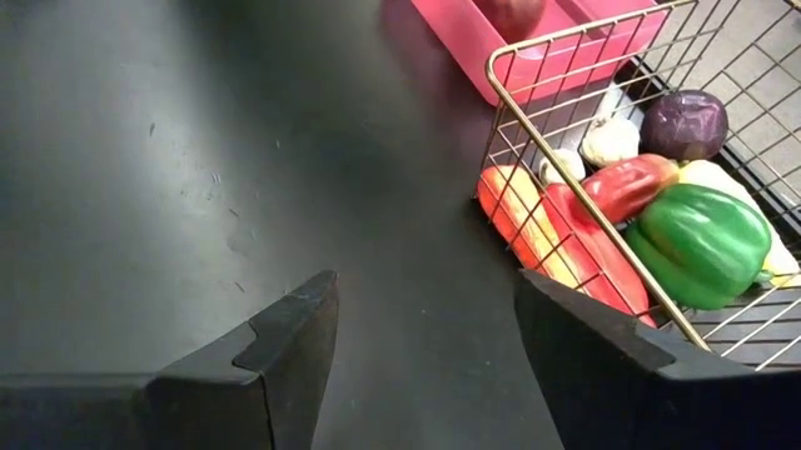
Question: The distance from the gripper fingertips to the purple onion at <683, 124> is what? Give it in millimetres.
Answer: 343

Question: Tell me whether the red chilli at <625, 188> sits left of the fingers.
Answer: no

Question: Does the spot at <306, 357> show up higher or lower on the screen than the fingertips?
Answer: lower

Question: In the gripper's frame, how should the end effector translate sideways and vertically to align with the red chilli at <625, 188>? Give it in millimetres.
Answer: 156 to the right, then 26 down

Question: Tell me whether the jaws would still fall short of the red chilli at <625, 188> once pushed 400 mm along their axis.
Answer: no

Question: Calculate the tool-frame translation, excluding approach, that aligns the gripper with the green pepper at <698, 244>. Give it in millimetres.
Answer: 185 to the right, then 51 down

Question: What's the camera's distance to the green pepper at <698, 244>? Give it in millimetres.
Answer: 263

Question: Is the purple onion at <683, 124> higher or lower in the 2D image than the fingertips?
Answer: higher

